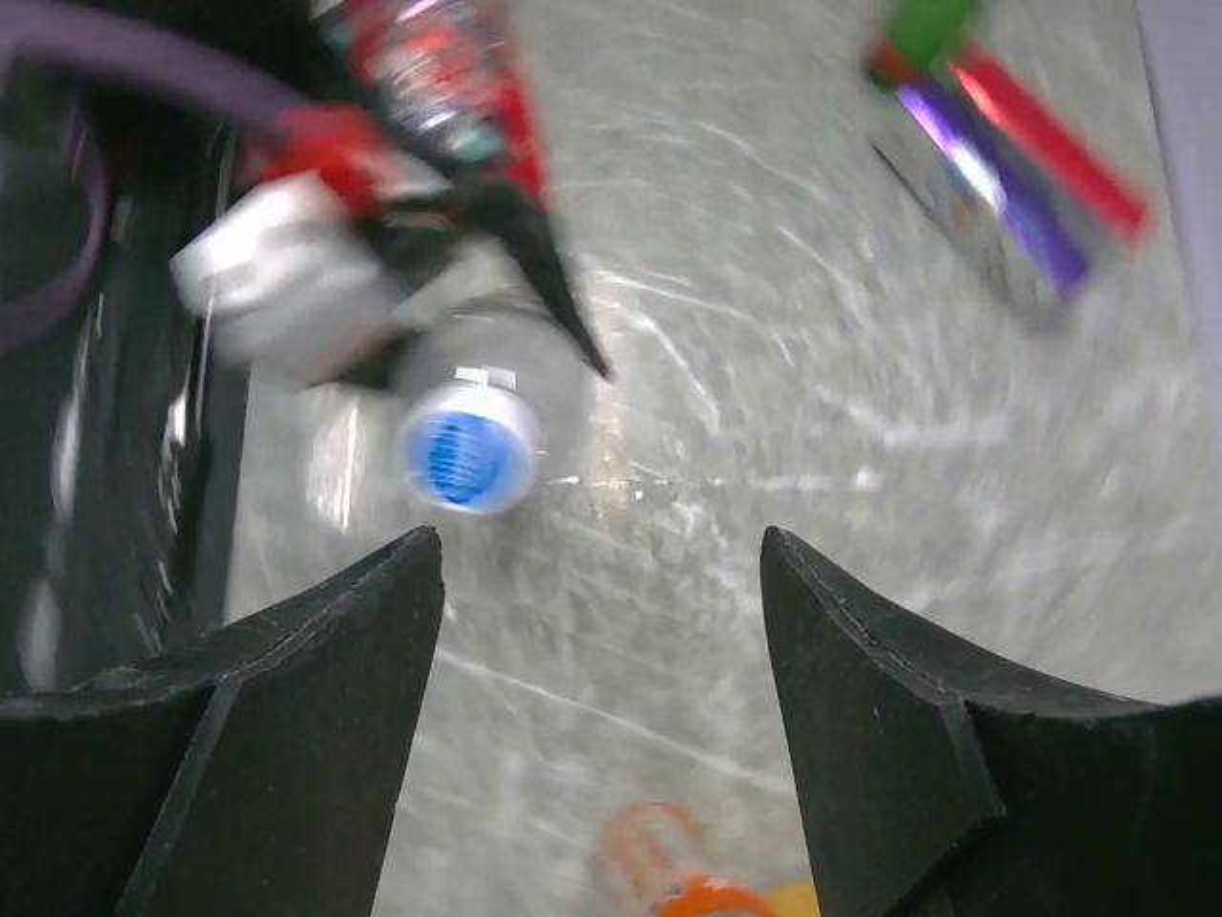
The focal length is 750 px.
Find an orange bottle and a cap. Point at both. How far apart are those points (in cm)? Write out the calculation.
Orange bottle: at (659, 874), depth ≈ 33.6 cm
Cap: at (468, 444), depth ≈ 18.9 cm
Difference across the image ≈ 20.0 cm
Depth difference = 33.6 - 18.9 = 14.7 cm
Distance = sqrt(difference across the image^2 + depth difference^2) = sqrt(20.0^2 + 14.7^2) = 24.8 cm
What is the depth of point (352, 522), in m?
0.474
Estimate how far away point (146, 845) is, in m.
0.063
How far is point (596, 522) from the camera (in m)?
0.495
